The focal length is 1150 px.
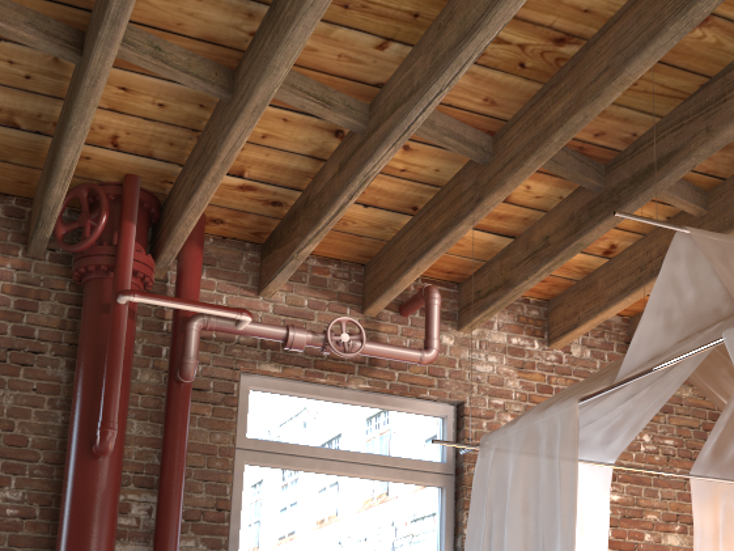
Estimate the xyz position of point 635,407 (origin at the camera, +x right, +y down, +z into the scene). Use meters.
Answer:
(1.14, 0.56, 4.84)

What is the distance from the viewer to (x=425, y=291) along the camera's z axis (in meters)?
6.10

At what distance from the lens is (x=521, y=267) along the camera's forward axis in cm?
594

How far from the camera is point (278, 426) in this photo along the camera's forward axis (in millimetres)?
5993

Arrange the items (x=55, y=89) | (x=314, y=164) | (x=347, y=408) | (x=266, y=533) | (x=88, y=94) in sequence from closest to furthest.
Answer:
(x=88, y=94), (x=55, y=89), (x=314, y=164), (x=266, y=533), (x=347, y=408)

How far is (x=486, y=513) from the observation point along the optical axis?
4522 millimetres

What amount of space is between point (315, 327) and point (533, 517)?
7.16ft

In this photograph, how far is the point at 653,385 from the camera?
188 inches

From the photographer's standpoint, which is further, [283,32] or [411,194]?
[411,194]

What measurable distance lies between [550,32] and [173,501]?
104 inches

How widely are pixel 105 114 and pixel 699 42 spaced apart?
2460mm

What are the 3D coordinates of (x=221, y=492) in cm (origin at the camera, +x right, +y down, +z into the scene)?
(-72, 107, 566)

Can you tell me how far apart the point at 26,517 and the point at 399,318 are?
2246 millimetres

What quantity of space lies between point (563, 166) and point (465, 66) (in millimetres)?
1114

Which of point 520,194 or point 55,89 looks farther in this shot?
point 520,194

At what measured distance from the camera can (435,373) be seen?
6353 millimetres

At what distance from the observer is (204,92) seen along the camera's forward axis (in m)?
4.72

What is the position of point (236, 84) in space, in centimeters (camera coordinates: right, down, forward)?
(-52, -74, 470)

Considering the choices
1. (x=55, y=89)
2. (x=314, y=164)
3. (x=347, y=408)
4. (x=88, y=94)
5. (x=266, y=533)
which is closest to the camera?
(x=88, y=94)

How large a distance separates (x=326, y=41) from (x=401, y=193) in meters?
1.22

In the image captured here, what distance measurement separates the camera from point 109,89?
4.91 meters

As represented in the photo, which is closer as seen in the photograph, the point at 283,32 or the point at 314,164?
the point at 283,32

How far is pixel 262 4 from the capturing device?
4.39 meters
